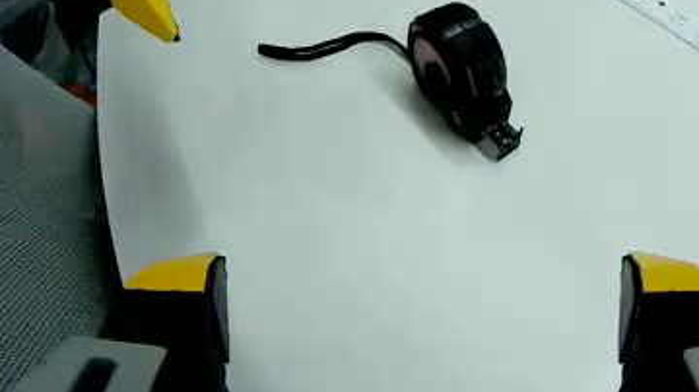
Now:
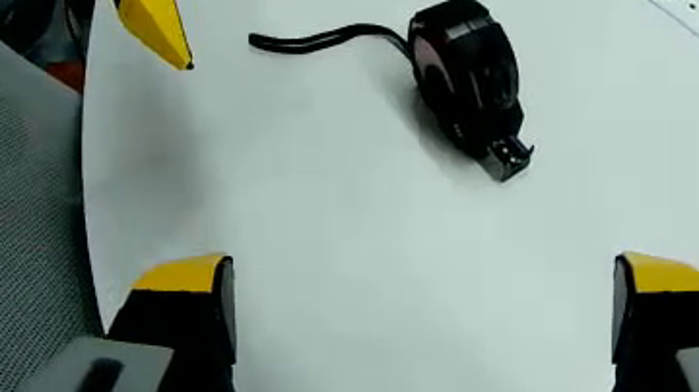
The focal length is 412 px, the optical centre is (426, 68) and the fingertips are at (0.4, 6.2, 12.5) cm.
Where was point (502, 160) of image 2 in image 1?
[496, 142]
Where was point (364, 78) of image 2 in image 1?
[365, 80]
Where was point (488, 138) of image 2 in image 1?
[482, 124]
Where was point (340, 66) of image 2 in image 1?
[343, 71]
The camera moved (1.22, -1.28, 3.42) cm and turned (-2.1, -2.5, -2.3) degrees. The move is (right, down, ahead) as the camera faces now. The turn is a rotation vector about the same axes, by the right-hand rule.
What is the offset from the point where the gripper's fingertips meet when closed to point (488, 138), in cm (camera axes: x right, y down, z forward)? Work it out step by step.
Match in image 1: (482, 124)
Lens distortion: small
Corrected for the turn = (482, 124) rotated by (2.1, 2.5, 2.3) degrees = (498, 112)
Parallax in y = 112 - 138 = -26 px
Pixels from centre = 112 - 68 = 44 px
Depth = (focal length × move down - pixels from centre × move ahead) / parallax = (412 × (-1.28) - 44 × 3.42) / (-26) = (-527.36 - 150.48) / (-26) = -677.84 / (-26) = 26.1 cm
Right of the camera = (x - centre x) × depth / focal length = (488 - 426) × 26.1 / 412 = 3.9 cm
Down from the camera = (y - centre y) × depth / focal length = (138 - 68) × 26.1 / 412 = 4.4 cm
Offset = (right, down, depth) - fingertips = (3.9, 4.4, 26.1) - (0.4, 6.2, 12.5) = (3.5, -1.8, 13.6) cm
Between the fingers? no
